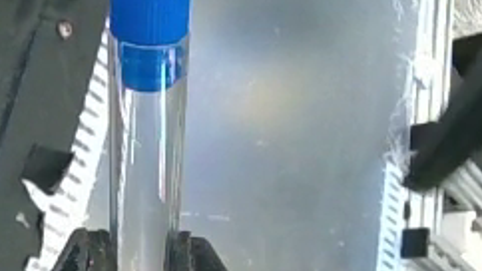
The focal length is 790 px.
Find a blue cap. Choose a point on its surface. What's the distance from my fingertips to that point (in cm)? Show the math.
Where the fingertips would meet: at (141, 239), depth: about 14.9 cm
Blue cap: at (150, 0), depth: about 11.5 cm
Forward = object depth - fingertip depth = 11.5 - 14.9 = -3.4 cm
Right of the fingertips: about 0.2 cm
Down from the fingertips: about -3.9 cm
Distance = sqrt(forward^2 + right^2 + down^2) = sqrt((-3.4)^2 + 0.2^2 + (-3.9)^2) = 5.2 cm
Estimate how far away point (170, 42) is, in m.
0.119
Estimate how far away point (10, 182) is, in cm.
41.3
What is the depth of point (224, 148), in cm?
55.5
